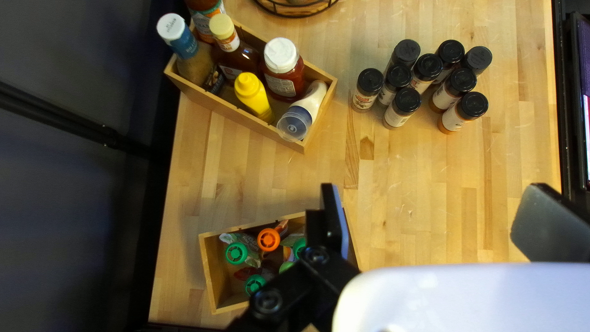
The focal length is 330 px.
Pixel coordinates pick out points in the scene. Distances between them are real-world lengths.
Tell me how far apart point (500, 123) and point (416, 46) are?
24.5 cm

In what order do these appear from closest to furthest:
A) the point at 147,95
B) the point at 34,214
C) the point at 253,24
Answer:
the point at 34,214, the point at 253,24, the point at 147,95

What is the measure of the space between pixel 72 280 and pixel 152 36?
60.8 centimetres

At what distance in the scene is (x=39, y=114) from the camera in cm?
53.6

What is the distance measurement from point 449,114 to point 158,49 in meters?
0.744

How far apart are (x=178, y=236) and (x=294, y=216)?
248 millimetres

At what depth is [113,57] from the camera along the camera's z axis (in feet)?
2.343

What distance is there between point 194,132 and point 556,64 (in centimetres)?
74.6

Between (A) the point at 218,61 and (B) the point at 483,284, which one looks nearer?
(B) the point at 483,284

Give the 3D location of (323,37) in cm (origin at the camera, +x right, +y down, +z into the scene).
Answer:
(6.3, -28.9, 68.8)

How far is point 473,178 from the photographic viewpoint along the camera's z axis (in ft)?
2.046

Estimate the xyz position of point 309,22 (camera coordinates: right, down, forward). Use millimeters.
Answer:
(35, -324, 695)

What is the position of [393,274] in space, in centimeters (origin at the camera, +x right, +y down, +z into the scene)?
(2.4, 2.5, 7.9)

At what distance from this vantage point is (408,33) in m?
0.679

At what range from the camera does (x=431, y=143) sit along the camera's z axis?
639 millimetres

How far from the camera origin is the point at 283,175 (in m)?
0.645

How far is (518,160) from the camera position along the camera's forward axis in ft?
2.050

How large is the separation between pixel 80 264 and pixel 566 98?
39.71 inches

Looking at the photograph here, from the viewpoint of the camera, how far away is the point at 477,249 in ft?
1.972

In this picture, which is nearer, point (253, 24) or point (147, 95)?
point (253, 24)

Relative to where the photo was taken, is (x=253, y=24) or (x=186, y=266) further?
(x=253, y=24)

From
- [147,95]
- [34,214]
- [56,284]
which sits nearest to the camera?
[34,214]

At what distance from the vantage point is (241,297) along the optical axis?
54.9 centimetres
